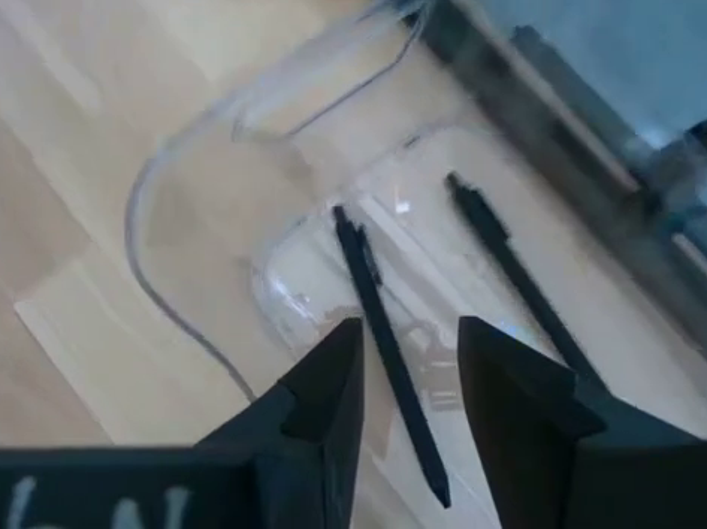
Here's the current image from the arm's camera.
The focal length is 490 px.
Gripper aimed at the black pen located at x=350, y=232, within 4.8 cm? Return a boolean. True
